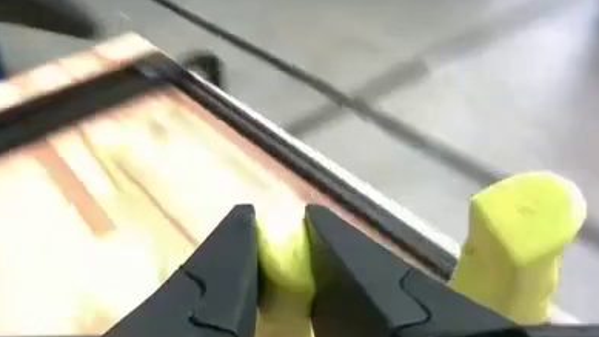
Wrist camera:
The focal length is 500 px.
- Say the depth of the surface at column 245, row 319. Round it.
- Approximately 7 centimetres
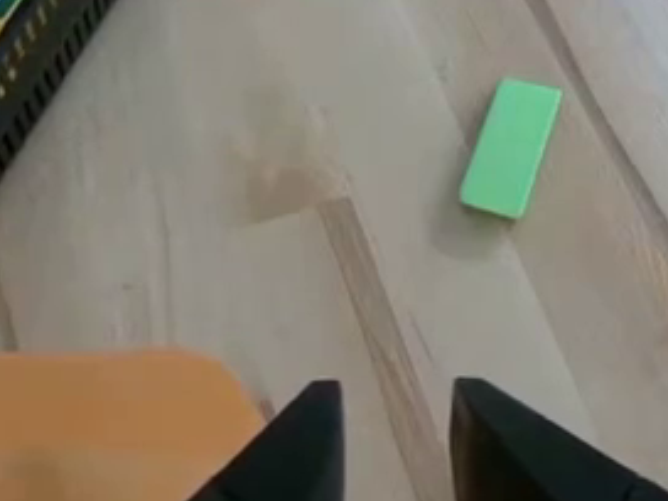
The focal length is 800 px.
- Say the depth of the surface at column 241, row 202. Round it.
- Approximately 27 centimetres
